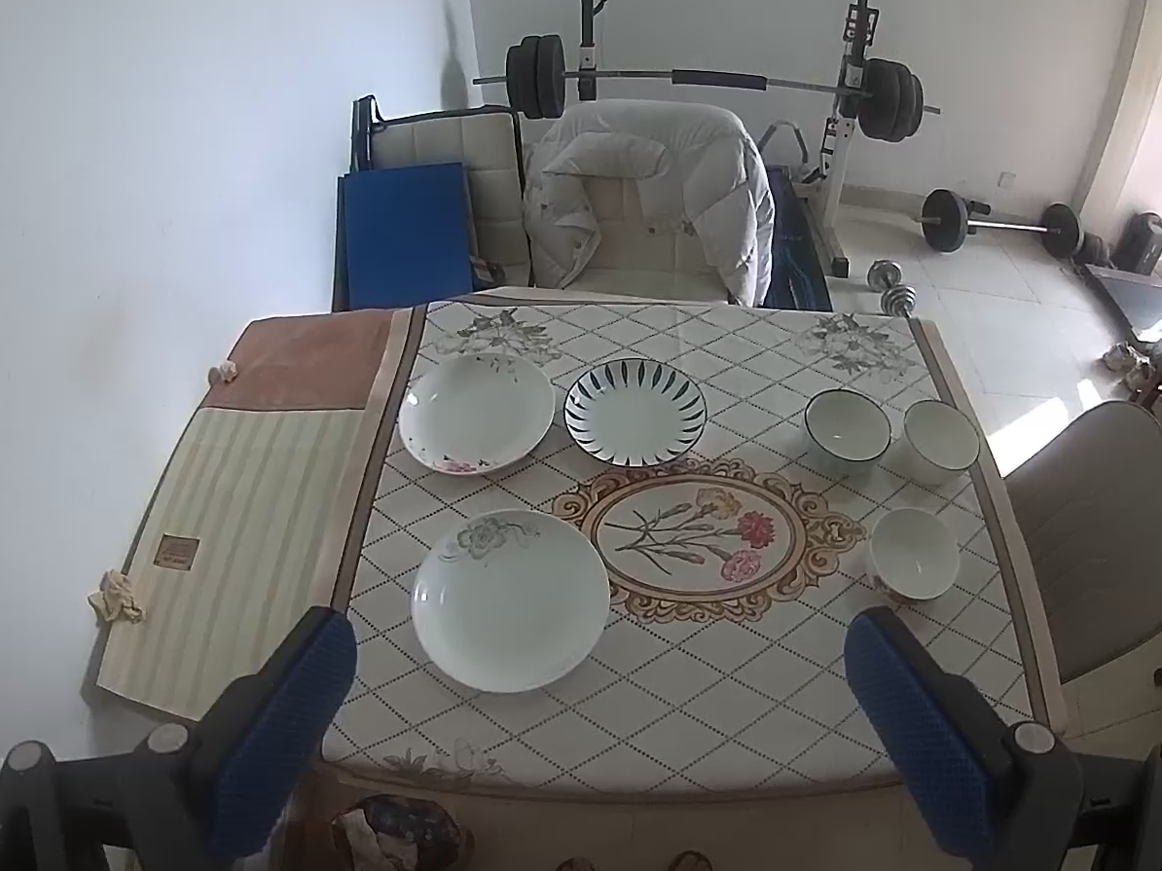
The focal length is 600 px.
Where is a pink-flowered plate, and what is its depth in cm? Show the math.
Pixel: (478, 414)
Endpoints: (399, 413), (554, 413)
Size in pixels = 554 - 399 = 155 px
Physical size ≈ 22.0 cm
Distance from the camera = focal length * physical size / size in pixels = 600 * 22.0 / 155 = 85.2 cm
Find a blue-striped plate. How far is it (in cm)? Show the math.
Pixel: (635, 412)
Endpoints: (568, 390), (701, 434)
Size in pixels = sqrt((701 - 568)^2 + (434 - 390)^2) = 140 px
Physical size ≈ 19.3 cm
Distance from the camera = focal length * physical size / size in pixels = 600 * 19.3 / 140 = 82.7 cm
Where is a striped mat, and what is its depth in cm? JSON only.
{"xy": [244, 516], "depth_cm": 71.6}
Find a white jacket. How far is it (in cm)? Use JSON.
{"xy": [648, 204], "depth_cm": 134.2}
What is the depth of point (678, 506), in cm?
71.6
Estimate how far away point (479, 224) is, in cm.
145.2
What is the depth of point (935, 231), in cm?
224.6
